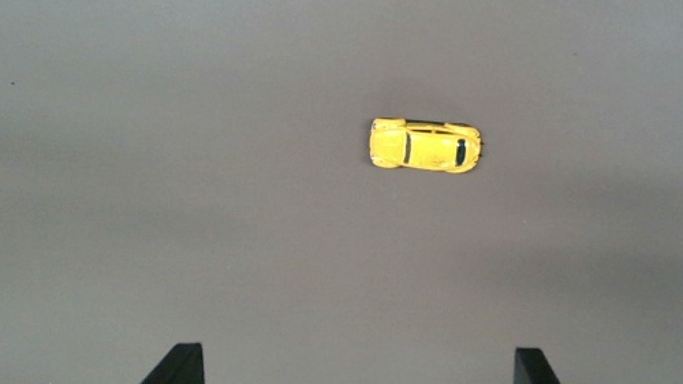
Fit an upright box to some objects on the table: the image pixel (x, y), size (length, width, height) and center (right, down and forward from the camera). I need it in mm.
- yellow toy car: [451, 148], [105, 45, 36], [79, -45, 498] mm

